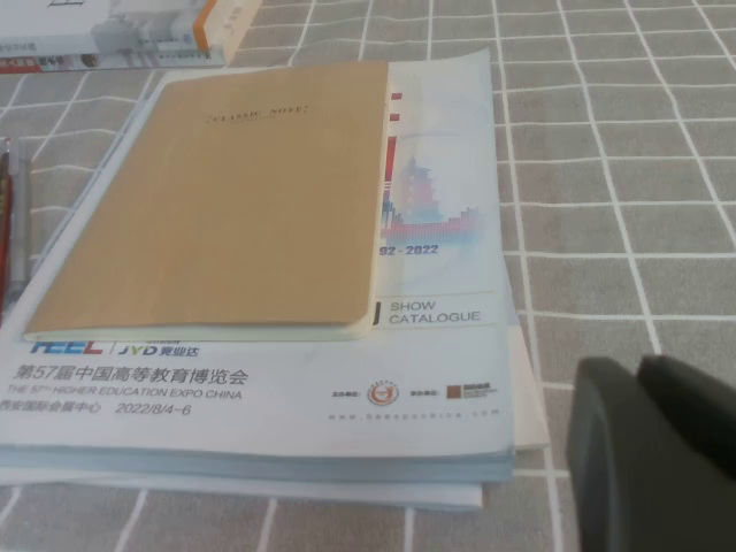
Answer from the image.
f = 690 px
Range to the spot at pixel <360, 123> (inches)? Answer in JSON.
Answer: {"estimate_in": 14.6}
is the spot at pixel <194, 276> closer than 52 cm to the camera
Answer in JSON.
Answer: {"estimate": true}
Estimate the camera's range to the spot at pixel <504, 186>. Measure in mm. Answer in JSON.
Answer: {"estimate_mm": 363}
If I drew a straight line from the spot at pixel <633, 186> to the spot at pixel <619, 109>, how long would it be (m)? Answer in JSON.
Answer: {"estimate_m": 0.075}
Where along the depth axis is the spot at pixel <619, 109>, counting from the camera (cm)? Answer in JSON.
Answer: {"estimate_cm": 40.8}
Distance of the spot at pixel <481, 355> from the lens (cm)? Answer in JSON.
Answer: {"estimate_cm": 26.3}
